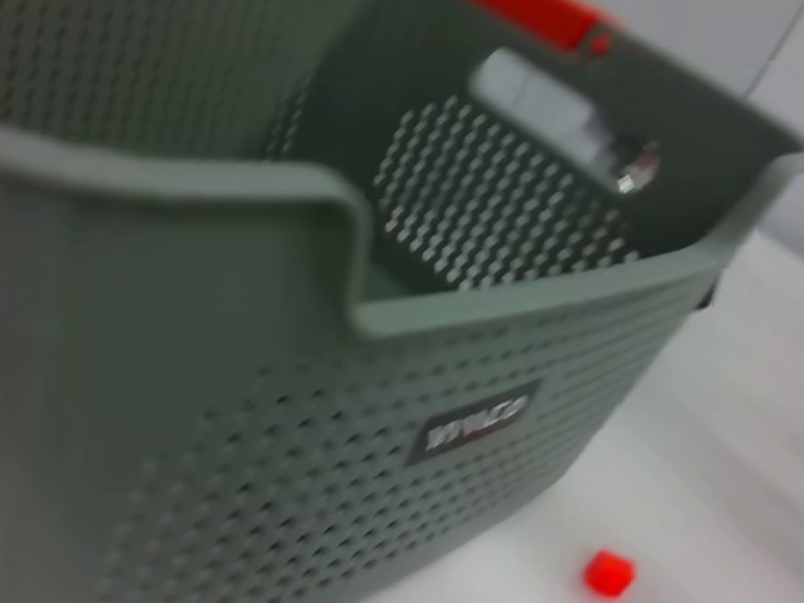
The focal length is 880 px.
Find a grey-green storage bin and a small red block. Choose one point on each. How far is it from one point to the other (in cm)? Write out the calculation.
Grey-green storage bin: at (313, 446), depth ≈ 22.1 cm
Small red block: at (609, 574), depth ≈ 37.8 cm
Offset in the image plane ≈ 14.5 cm
Depth offset = 37.8 − 22.1 = 15.7 cm
Distance = √(offset in the image plane² + depth offset²) = √(14.5² + 15.7²) = 21.4 cm
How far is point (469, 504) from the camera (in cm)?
32.2
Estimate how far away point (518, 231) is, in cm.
46.2
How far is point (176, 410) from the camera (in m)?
0.180
